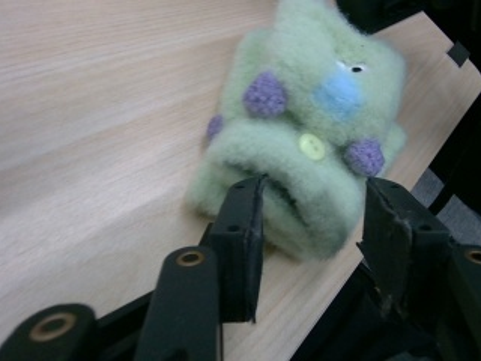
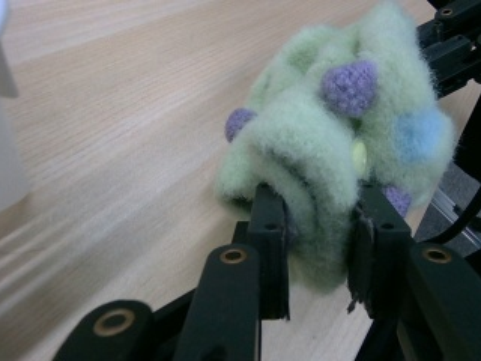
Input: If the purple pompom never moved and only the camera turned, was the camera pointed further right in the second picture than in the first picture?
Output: No.
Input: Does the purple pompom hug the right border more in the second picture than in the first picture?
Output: Yes.
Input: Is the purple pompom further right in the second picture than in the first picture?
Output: Yes.
